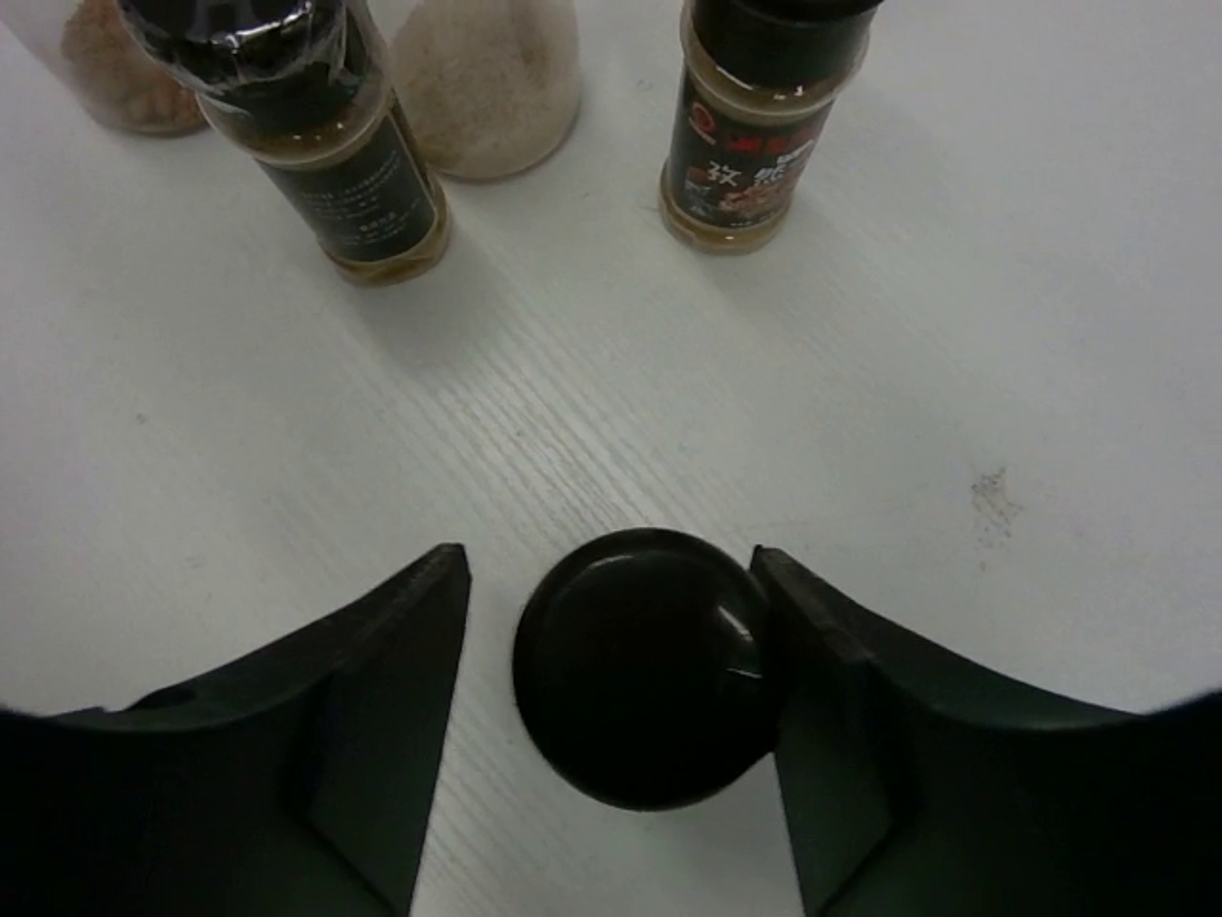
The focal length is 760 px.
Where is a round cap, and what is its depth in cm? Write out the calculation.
Location: (642, 673)
Edge pixels: (628, 532), (659, 809)
Span in pixels = sqrt((659 - 628)^2 + (809 - 532)^2) = 279 px
Real span ≈ 3.9 cm
Depth = focal length * real span / span in pixels = 760 * 3.9 / 279 = 10.6 cm
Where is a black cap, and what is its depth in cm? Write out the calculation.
Location: (770, 42)
Edge pixels: (701, 43), (860, 43)
Span in pixels = 860 - 701 = 159 px
Real span ≈ 3.0 cm
Depth = focal length * real span / span in pixels = 760 * 3.0 / 159 = 14.3 cm
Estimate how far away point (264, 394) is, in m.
0.22
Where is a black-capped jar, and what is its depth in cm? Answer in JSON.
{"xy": [291, 77], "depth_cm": 13.3}
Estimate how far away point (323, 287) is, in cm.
22.6
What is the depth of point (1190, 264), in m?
0.23
